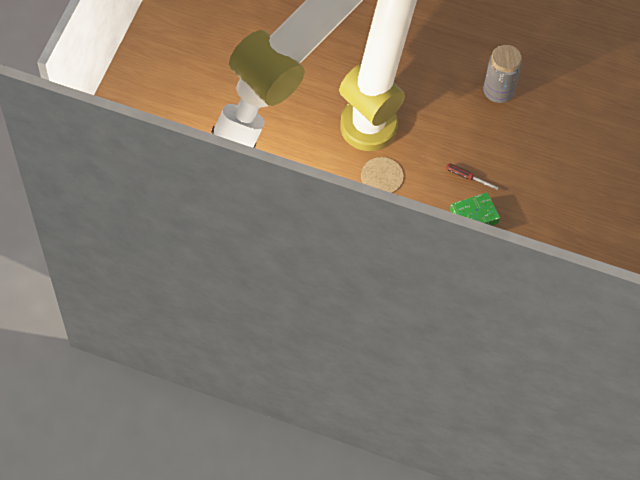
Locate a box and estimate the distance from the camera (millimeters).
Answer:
(477, 209), 3569 millimeters

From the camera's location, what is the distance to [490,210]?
356.9 centimetres

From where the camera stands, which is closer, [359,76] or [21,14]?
[359,76]

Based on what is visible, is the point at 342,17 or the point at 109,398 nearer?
the point at 342,17

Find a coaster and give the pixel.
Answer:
[382, 174]

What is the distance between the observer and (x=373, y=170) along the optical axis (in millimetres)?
3638

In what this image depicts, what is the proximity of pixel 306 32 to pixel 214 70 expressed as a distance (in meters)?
0.747

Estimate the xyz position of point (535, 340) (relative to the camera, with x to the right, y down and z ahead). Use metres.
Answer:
(0.448, 0.209, 3.269)

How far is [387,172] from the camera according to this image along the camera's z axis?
11.930 feet

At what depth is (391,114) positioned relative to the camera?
141.00 inches

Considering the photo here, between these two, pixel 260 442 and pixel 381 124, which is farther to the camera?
pixel 260 442

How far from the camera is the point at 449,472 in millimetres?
4108

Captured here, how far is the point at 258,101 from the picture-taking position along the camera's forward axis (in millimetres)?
3092

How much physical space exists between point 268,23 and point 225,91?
0.724 ft

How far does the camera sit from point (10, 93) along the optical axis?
3.149 m

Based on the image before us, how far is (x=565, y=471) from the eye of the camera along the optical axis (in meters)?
3.822

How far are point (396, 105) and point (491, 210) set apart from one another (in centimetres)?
32.1

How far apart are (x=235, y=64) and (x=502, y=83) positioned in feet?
2.740

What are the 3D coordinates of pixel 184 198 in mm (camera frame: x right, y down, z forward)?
(-282, -86, 3278)
